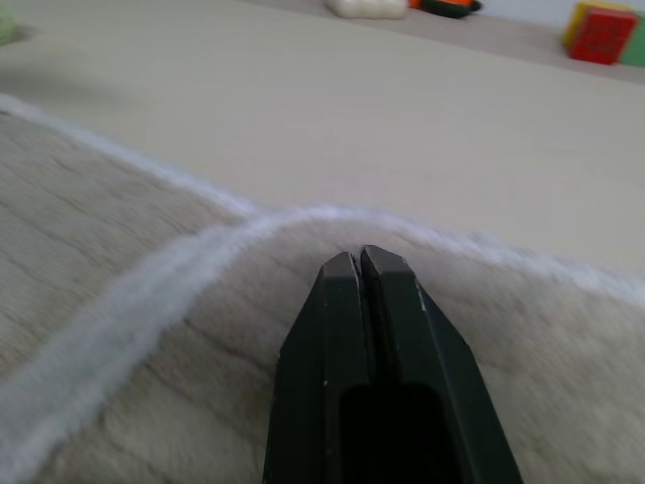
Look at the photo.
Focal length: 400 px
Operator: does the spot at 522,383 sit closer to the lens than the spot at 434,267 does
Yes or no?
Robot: Yes.
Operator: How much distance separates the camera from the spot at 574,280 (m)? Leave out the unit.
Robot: 0.10
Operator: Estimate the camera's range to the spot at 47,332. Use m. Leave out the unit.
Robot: 0.09
